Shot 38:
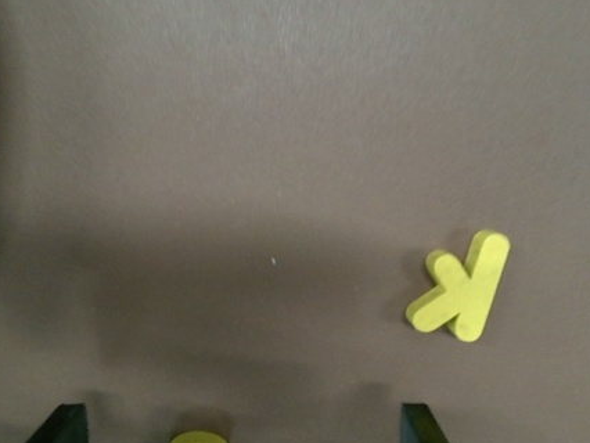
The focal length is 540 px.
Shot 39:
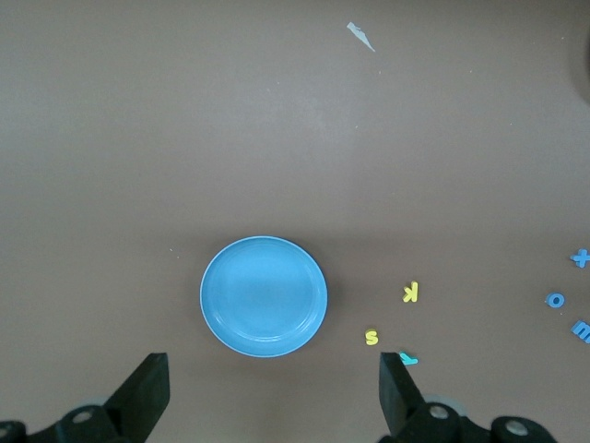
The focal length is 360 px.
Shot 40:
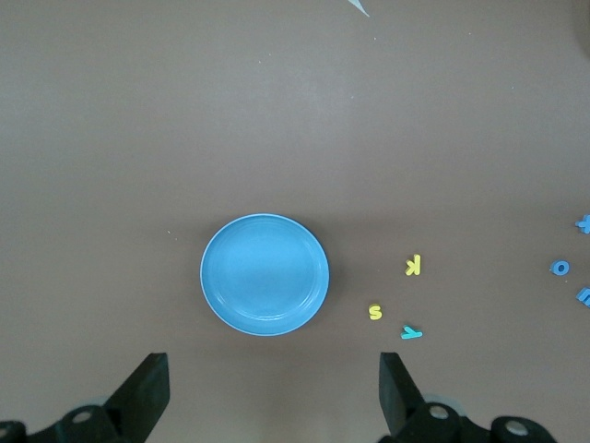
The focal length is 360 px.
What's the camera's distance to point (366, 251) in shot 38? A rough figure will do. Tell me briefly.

Looks like 6 inches.

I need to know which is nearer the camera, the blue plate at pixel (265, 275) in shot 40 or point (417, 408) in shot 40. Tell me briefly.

Point (417, 408) in shot 40, I think.

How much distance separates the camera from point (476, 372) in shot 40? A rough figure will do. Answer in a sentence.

I'd estimate 24 inches.

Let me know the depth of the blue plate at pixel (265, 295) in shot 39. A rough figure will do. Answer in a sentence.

I'd estimate 23 inches.

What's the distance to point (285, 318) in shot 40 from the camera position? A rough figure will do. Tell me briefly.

Looks like 23 inches.

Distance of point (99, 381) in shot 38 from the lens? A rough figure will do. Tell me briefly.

Approximately 6 inches.

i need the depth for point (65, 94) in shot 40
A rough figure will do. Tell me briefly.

Somewhere near 20 inches.

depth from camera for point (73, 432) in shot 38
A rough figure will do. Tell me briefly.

Estimated at 5 inches.

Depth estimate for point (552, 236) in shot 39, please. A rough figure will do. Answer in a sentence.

I'd say 22 inches.

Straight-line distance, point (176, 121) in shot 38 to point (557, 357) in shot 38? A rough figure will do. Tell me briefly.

Best guess: 5 inches.

